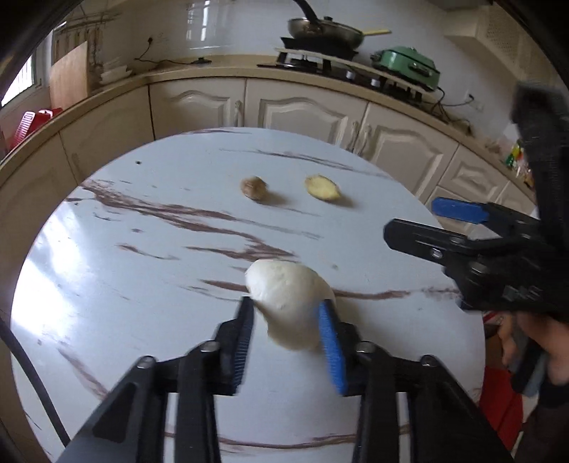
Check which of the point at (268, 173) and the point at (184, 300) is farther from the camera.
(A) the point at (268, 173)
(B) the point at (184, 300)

A

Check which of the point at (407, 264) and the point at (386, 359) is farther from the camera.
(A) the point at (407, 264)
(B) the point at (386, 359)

A

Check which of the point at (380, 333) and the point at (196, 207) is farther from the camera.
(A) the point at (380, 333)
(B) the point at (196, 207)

B

